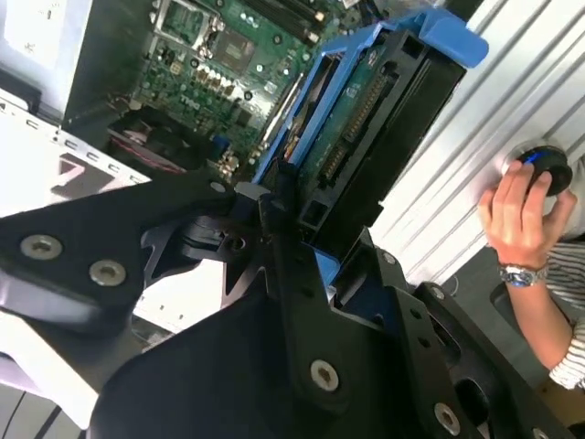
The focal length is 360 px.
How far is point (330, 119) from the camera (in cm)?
14.2
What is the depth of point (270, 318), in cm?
7.7
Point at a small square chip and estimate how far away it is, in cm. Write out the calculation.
Location: (234, 49)
Edge pixels: (217, 42), (250, 59)
Apparent size = sqrt((250 - 217)^2 + (59 - 42)^2) = 37 px
Real size: about 4.3 cm
Depth = focal length * real size / apparent size = 360 * 4.3 / 37 = 41.8 cm
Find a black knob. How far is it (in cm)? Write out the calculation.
Location: (549, 159)
Edge pixels: (537, 147), (559, 193)
Apparent size = sqrt((559 - 537)^2 + (193 - 147)^2) = 51 px
Real size: about 6.3 cm
Depth = focal length * real size / apparent size = 360 * 6.3 / 51 = 44.5 cm
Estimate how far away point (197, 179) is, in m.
0.111
